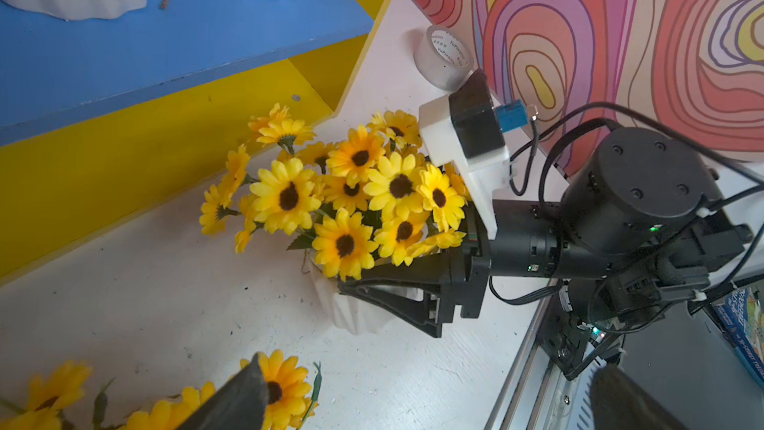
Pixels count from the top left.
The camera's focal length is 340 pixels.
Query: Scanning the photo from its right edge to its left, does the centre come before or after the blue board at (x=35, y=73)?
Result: before
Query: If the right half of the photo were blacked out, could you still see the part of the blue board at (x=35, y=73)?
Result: yes
